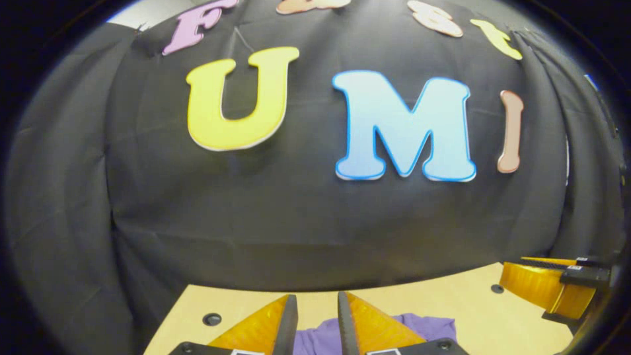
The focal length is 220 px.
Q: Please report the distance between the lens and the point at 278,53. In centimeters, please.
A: Approximately 41.3 centimeters.
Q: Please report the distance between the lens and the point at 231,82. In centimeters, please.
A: Approximately 44.0 centimeters.
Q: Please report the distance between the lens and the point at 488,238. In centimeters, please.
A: Approximately 51.1 centimeters.
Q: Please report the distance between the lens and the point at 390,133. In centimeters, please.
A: Approximately 43.4 centimeters.
